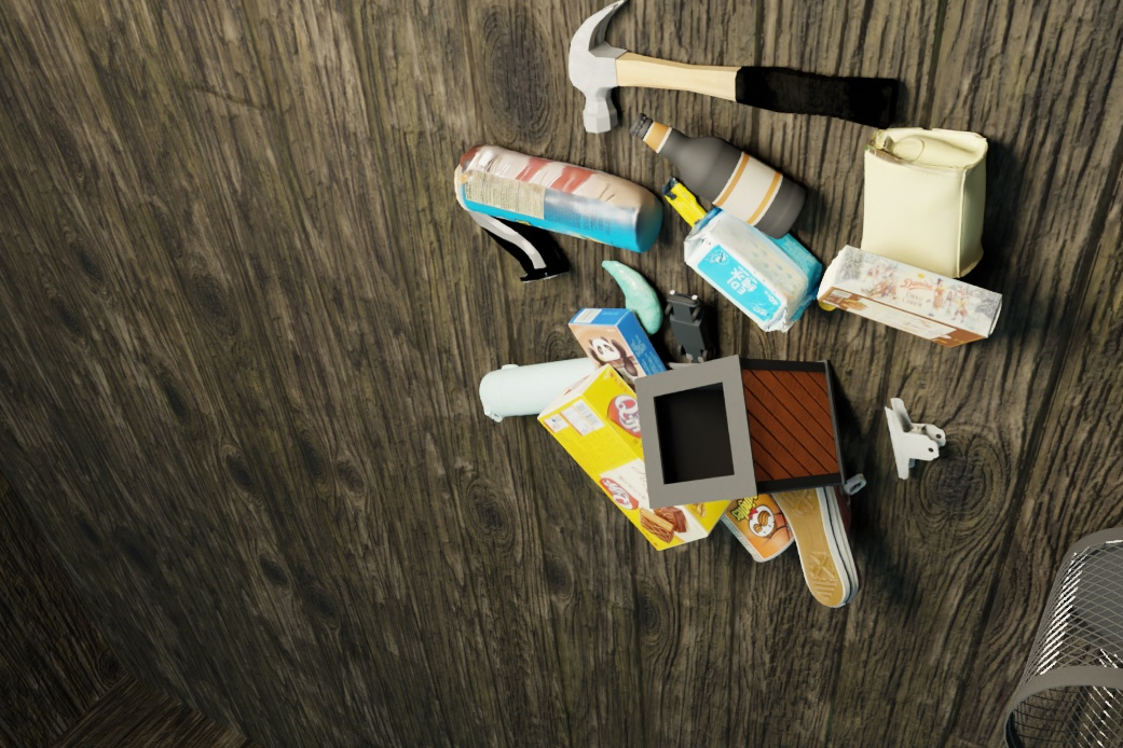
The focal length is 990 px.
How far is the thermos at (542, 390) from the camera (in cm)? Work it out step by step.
Edges: (478, 392), (597, 367)
Physical size across the view ≈ 15.8 cm
Apparent size = √((597 − 478)² + (392 − 367)²) = 122 px
Depth = focal length × physical size ÷ apparent size = 990 × 15.8 ÷ 122 = 128.2 cm
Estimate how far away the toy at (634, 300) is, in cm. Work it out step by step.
Edges: (605, 260), (661, 328)
Physical size across the view ≈ 10.4 cm
Apparent size = √((661 − 605)² + (328 − 260)²) = 88 px
Depth = focal length × physical size ÷ apparent size = 990 × 10.4 ÷ 88 = 117.0 cm
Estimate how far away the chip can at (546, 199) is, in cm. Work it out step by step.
Edges: (455, 169), (663, 220)
Physical size across the view ≈ 23.7 cm
Apparent size = √((663 − 455)² + (220 − 169)²) = 214 px
Depth = focal length × physical size ÷ apparent size = 990 × 23.7 ÷ 214 = 109.6 cm
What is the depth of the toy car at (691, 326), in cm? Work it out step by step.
Edges: (675, 291), (699, 362)
Physical size across the view ≈ 8.6 cm
Apparent size = √((699 − 675)² + (362 − 291)²) = 75 px
Depth = focal length × physical size ÷ apparent size = 990 × 8.6 ÷ 75 = 113.5 cm
